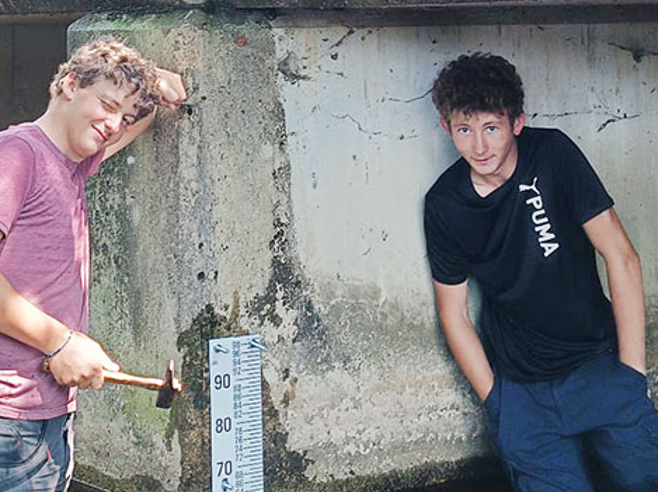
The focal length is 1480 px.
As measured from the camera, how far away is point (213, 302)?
4607 mm

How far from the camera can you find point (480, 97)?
4.64 meters

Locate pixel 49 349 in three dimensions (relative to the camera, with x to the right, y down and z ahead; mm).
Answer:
(-633, 235, 3341)

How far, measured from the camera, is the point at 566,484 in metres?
4.89

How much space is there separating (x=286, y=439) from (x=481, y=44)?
152 cm

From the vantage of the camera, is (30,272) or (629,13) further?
(629,13)

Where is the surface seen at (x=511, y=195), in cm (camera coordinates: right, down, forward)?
(58, -16, 474)

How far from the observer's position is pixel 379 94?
16.2ft

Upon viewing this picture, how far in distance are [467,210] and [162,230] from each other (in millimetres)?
1006

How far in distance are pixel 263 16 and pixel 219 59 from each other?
22cm

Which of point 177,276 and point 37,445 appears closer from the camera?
point 37,445

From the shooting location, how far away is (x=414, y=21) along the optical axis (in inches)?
196

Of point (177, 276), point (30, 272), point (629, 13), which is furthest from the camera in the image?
point (629, 13)

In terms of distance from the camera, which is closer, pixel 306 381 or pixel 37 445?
pixel 37 445

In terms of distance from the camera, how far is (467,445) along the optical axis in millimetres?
5298

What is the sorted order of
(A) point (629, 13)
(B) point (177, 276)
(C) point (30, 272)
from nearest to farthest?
(C) point (30, 272) → (B) point (177, 276) → (A) point (629, 13)

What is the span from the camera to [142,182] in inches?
184

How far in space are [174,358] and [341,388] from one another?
0.62m

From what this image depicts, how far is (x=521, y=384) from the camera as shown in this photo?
16.2 ft

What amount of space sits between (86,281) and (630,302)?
1.90 metres

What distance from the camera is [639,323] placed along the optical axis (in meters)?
4.76

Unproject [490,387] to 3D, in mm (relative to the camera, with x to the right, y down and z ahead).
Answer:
(536, 472, 4974)

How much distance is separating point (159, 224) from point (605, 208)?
4.58 ft
